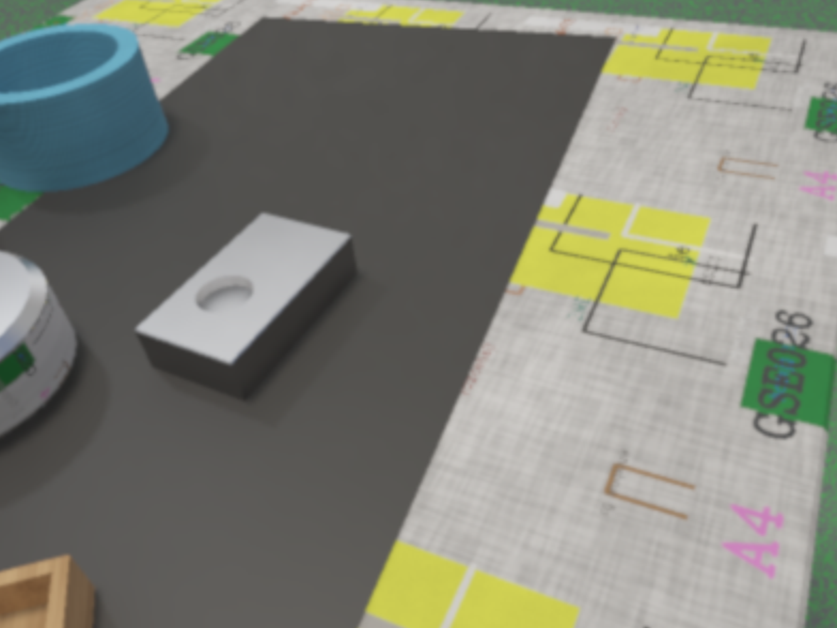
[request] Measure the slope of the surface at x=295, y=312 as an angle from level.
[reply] 89°
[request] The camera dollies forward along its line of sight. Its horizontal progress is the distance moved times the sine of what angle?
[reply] 49°
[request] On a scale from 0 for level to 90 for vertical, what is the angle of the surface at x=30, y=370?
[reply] 90°
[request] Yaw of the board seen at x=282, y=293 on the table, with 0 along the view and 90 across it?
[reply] 32°
